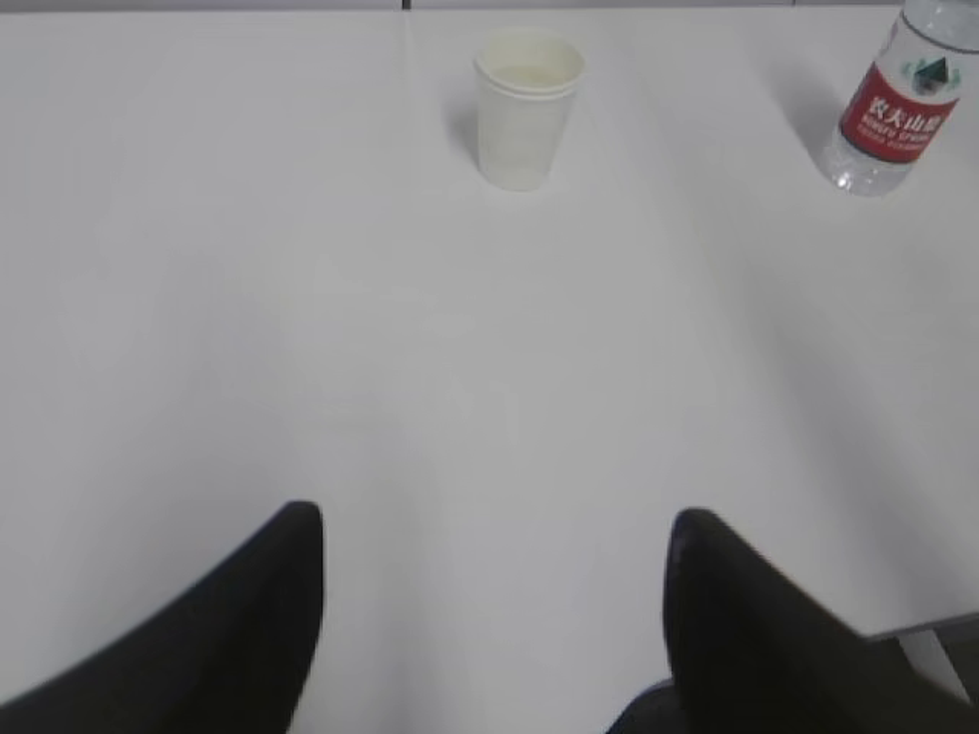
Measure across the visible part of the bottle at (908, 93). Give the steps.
Real size ≈ 6.1 cm
Opposite edges: (867, 70), (949, 117)
Size in pixels = √((949 − 867)² + (117 − 70)²) = 95 px
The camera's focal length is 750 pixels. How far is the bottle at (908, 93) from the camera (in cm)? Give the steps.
Distance from the camera = focal length × real size ÷ size in pixels = 750 × 6.1 ÷ 95 = 48.2 cm
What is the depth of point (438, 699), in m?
0.32
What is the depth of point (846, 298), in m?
0.49
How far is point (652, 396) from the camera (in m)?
0.43
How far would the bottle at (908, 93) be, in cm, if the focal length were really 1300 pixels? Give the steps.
Distance from the camera = focal length × real size ÷ size in pixels = 1300 × 6.1 ÷ 95 = 83.5 cm
